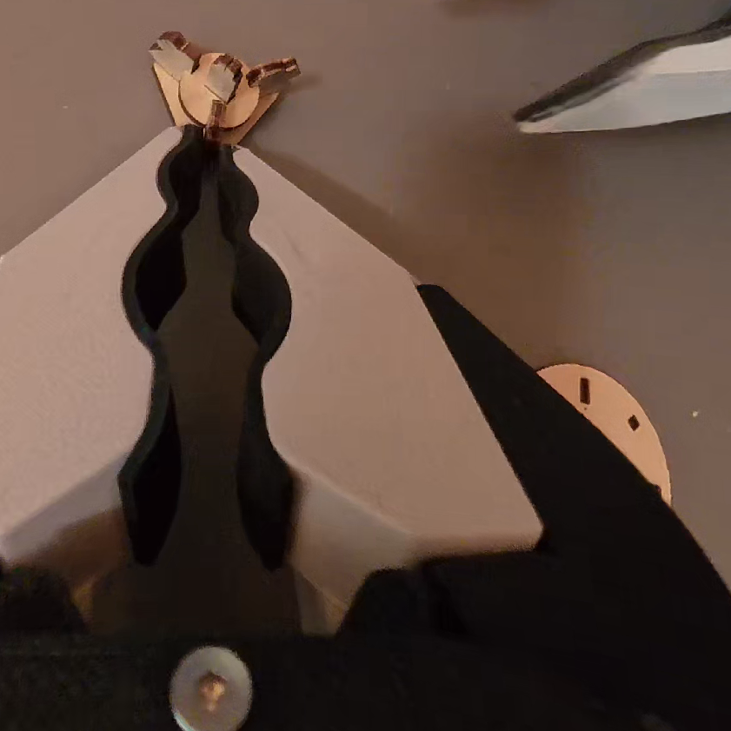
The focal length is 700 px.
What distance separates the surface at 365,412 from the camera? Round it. about 8 cm
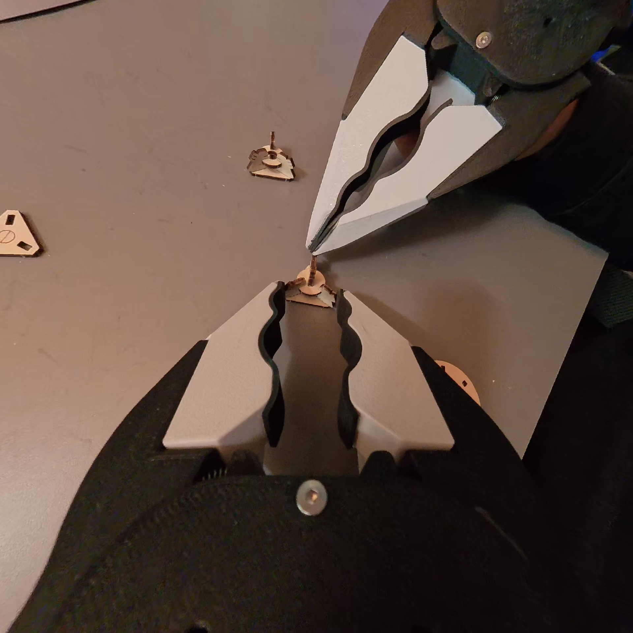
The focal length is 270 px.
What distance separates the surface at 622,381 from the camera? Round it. about 18 cm
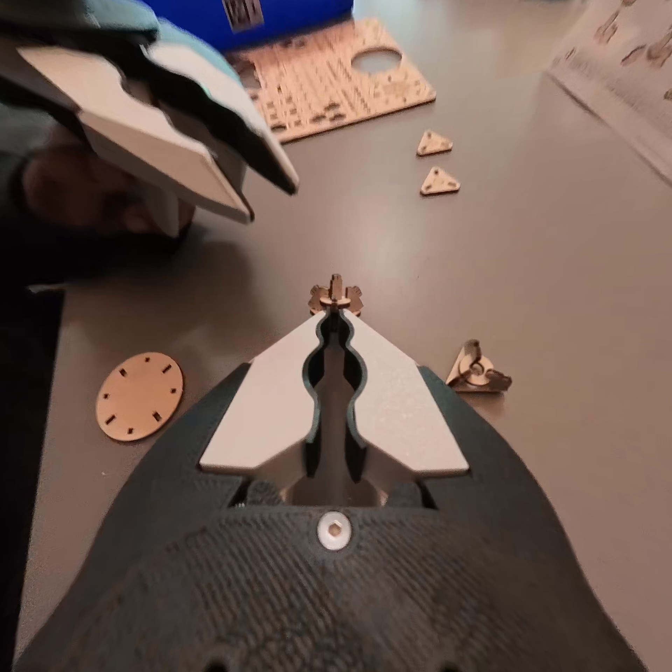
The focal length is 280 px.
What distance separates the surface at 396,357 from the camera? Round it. about 10 cm
